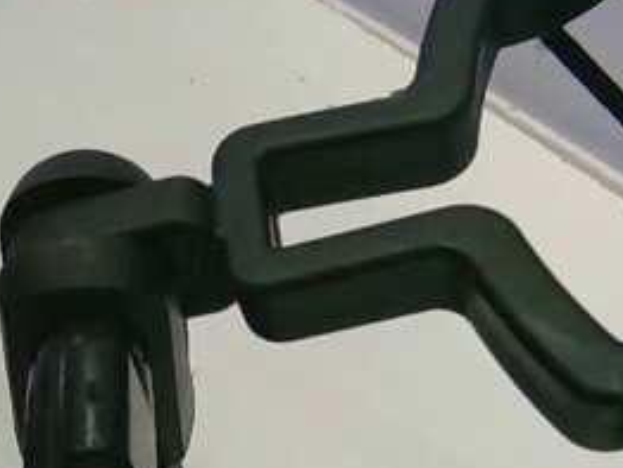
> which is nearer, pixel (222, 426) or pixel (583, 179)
pixel (222, 426)
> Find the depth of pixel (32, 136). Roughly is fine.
522 millimetres
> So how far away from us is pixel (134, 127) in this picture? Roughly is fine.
535 millimetres
